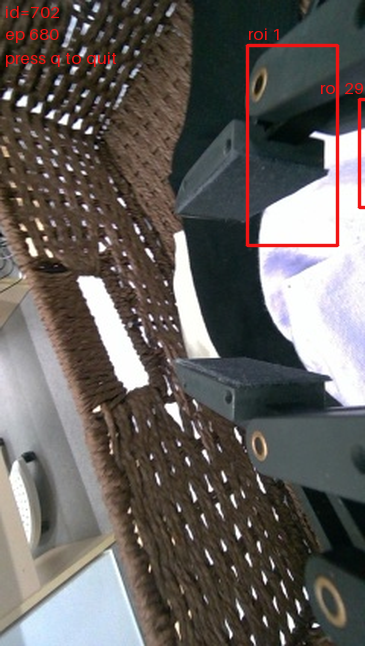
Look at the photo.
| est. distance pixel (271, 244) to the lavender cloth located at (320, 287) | 3 cm. |
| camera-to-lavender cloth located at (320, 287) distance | 15 cm. |
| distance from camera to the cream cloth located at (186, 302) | 22 cm. |
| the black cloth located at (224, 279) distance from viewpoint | 20 cm. |
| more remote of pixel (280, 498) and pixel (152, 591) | Pixel (280, 498). |
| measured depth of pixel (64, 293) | 18 cm. |
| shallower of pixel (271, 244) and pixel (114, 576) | Pixel (271, 244). |
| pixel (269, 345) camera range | 19 cm. |
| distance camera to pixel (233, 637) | 15 cm. |
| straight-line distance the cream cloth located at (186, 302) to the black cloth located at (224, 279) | 3 cm. |
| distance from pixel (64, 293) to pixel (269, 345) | 12 cm. |
